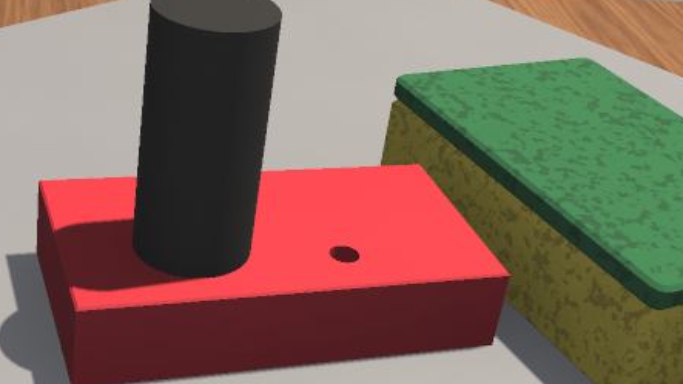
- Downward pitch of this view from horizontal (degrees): 29°
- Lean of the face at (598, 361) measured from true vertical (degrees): 0°
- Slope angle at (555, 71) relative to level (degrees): 0°
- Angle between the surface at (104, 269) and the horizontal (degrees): 0°
